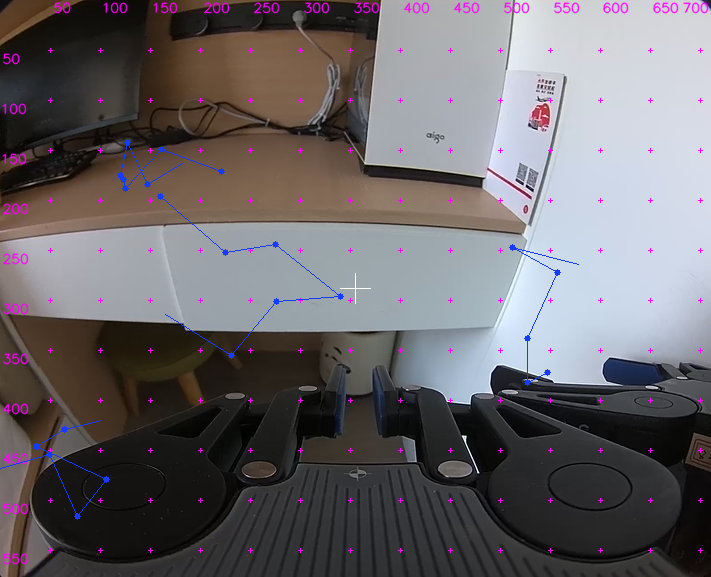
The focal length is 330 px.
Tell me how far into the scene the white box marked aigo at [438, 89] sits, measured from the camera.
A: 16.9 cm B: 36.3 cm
B

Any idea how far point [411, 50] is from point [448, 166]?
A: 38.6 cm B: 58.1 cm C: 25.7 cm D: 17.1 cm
D

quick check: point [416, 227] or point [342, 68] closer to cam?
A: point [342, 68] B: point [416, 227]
B

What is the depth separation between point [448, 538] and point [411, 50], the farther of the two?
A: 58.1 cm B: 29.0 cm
B

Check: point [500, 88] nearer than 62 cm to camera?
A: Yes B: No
A

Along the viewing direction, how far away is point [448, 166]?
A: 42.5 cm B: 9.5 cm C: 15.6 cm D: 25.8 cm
A

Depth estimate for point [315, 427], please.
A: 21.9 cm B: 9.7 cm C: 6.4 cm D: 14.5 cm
B

